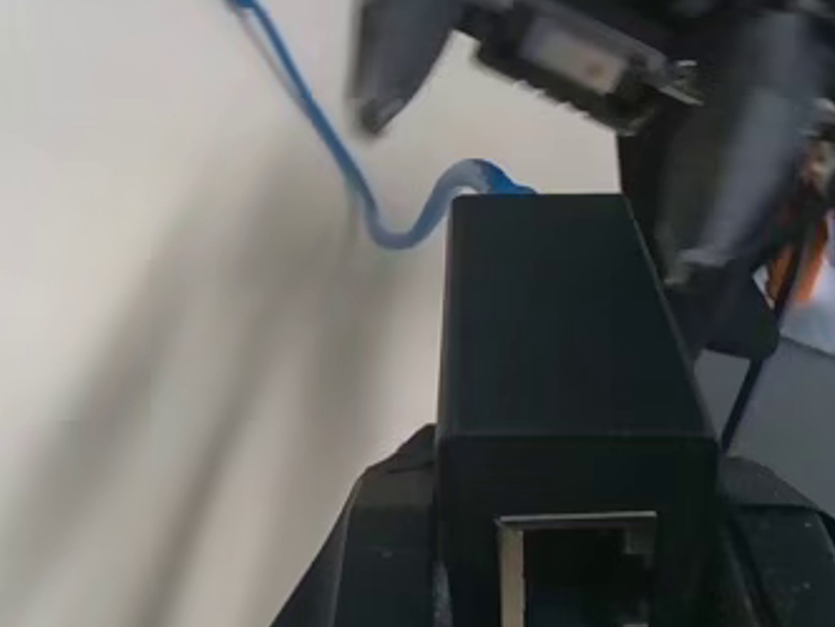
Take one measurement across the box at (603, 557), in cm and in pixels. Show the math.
Real size ≈ 2.0 cm
Endpoints: (440, 562), (704, 554)
Apparent size = √((704 − 440)² + (562 − 554)²) = 264 px
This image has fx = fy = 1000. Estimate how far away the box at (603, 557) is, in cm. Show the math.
Distance from the camera = focal length × real size / apparent size = 1000 × 2.0 / 264 = 7.6 cm
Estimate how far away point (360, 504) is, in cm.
7.9
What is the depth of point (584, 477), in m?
0.07
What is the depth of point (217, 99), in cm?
39.6
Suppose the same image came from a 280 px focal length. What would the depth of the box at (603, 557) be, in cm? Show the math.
Distance from the camera = focal length × real size / apparent size = 280 × 2.0 / 264 = 2.1 cm
